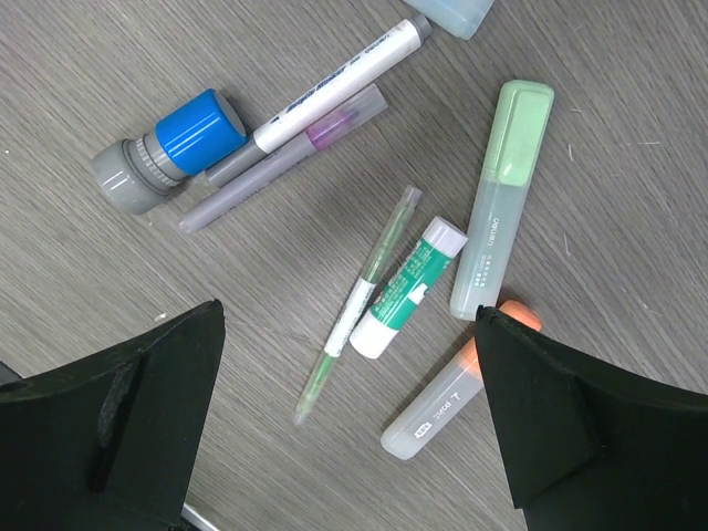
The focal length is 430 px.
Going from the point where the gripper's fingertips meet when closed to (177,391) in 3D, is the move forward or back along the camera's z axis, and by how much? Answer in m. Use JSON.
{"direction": "back", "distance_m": 0.038}

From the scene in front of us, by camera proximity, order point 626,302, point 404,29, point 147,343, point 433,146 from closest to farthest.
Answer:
point 147,343, point 404,29, point 433,146, point 626,302

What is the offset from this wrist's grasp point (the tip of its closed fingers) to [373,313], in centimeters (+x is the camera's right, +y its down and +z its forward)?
(1.2, 0.7, 7.5)

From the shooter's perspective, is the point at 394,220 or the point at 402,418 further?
the point at 402,418

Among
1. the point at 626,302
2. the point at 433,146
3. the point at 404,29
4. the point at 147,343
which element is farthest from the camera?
the point at 626,302

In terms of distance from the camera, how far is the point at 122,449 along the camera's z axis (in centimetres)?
8.5

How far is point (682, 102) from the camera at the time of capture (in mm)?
202

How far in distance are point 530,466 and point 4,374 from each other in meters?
0.296

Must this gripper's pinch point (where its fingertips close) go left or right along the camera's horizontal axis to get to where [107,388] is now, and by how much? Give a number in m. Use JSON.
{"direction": "left", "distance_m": 0.044}

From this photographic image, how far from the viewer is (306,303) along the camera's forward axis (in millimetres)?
239

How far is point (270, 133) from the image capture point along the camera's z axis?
0.198 m

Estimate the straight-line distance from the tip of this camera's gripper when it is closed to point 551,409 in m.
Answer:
0.074

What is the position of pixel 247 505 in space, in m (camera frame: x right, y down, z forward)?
(-0.073, 0.162, 0.290)

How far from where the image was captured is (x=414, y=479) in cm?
28.1

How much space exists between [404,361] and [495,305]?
6.1cm

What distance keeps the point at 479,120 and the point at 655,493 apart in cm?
17.7

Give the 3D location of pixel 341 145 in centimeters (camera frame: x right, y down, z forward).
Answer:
(-0.7, -5.8, 21.0)

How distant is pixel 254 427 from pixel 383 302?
0.122 metres

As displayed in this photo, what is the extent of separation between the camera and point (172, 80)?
202 mm

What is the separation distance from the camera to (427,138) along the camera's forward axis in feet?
0.686

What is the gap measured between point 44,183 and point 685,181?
323 millimetres

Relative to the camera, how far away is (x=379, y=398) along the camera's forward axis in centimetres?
26.0

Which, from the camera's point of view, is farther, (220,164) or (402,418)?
(402,418)

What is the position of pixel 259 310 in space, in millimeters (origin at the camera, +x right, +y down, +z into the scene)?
(-54, 25, 241)

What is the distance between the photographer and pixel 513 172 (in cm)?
19.8

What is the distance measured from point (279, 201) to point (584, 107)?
15.4 cm

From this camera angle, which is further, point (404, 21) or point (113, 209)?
point (113, 209)
